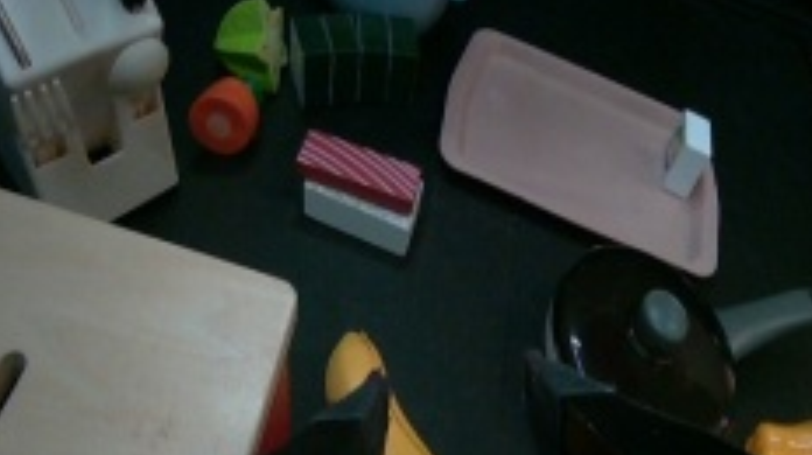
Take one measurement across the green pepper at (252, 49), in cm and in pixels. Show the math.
Actual span ≈ 4.9 cm
Opposite edges: (215, 49), (285, 49)
Apparent span = 285 - 215 = 70 px
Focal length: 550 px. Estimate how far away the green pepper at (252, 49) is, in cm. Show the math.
Depth = focal length · actual span / apparent span = 550 · 4.9 / 70 = 38.5 cm
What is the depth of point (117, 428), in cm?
18.0
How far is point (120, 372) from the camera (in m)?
0.189
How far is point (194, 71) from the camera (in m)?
0.399
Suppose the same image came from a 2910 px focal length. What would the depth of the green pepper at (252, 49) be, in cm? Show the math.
Depth = focal length · actual span / apparent span = 2910 · 4.9 / 70 = 203.7 cm
